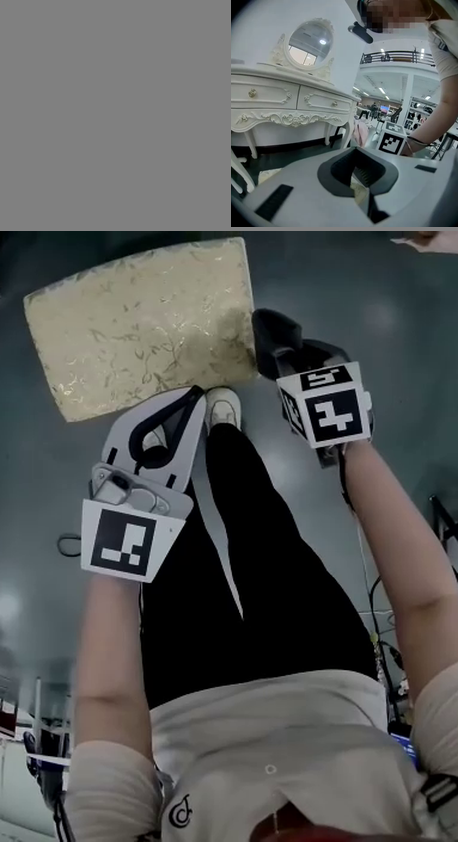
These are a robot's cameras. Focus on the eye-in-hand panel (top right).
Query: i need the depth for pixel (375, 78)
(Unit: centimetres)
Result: 341.3 centimetres
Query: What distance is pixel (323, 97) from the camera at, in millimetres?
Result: 365 millimetres
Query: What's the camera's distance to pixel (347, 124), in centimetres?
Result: 61.5 centimetres
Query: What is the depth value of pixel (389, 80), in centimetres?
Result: 292.4 centimetres
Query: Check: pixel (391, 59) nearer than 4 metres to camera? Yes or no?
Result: yes
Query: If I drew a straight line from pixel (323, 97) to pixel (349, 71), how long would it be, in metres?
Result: 0.799 metres
